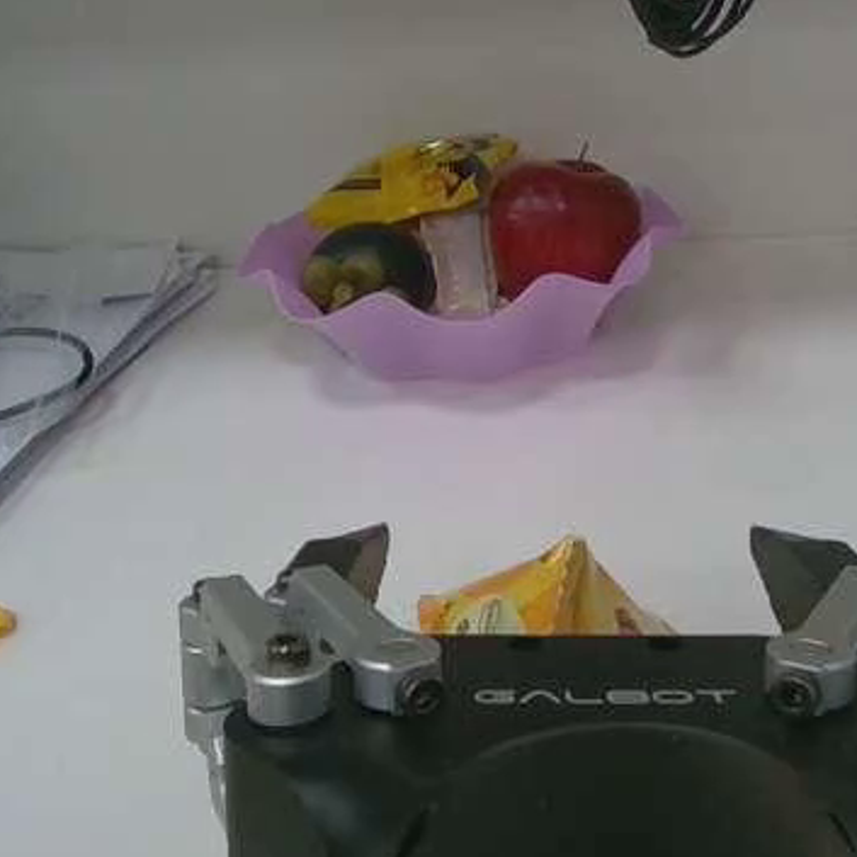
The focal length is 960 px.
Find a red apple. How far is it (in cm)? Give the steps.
Position in the image: (562, 217)
Edges: (491, 235), (639, 208)
Apparent size = √((639 − 491)² + (235 − 208)²) = 150 px
Physical size ≈ 7.4 cm
Depth = focal length × physical size ÷ apparent size = 960 × 7.4 ÷ 150 = 47.4 cm
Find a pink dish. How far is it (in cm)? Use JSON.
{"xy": [394, 341], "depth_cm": 41.9}
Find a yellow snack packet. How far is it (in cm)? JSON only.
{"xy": [435, 176], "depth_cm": 48.5}
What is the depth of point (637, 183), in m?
0.59
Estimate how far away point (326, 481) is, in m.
0.39
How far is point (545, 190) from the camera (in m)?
0.46
